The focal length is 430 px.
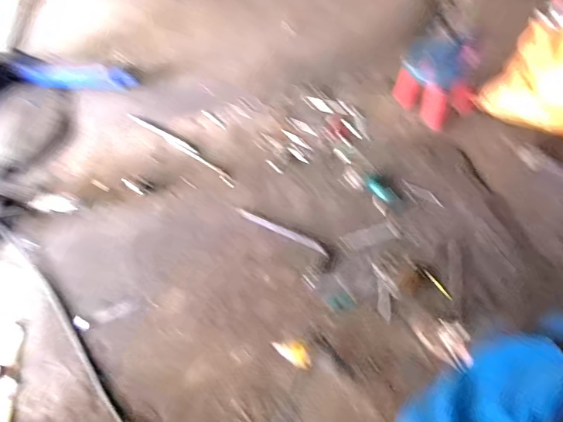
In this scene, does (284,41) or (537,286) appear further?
(284,41)

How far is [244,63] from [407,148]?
41.91 inches

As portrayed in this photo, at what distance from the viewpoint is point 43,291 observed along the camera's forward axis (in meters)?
1.72

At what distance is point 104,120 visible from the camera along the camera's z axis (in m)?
2.37

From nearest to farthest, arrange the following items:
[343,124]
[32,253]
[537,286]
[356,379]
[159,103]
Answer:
[356,379]
[537,286]
[32,253]
[343,124]
[159,103]

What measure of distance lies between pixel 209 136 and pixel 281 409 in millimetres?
1410

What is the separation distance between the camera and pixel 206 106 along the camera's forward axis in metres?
2.40

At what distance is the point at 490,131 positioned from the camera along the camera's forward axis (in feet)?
6.39

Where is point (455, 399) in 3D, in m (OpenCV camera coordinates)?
(0.181, 0.195, 0.433)

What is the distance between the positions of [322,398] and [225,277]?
0.58 metres

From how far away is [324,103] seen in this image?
230.6 centimetres

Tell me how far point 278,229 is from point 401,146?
776mm

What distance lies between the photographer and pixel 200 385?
1.38 meters

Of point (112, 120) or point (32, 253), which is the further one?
point (112, 120)

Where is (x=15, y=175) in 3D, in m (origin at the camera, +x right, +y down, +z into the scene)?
(-1.337, -0.176, 2.245)

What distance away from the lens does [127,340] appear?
1.52 m

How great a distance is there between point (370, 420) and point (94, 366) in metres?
0.94

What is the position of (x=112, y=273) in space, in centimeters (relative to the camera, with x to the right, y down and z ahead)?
(-65.3, 24.2, 170.2)

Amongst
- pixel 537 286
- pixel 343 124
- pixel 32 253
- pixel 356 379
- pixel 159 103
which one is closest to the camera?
pixel 356 379

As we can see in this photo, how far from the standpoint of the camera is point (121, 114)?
2371 mm

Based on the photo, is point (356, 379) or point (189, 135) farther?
point (189, 135)

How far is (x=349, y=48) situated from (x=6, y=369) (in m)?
2.17

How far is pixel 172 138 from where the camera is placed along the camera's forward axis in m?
2.26
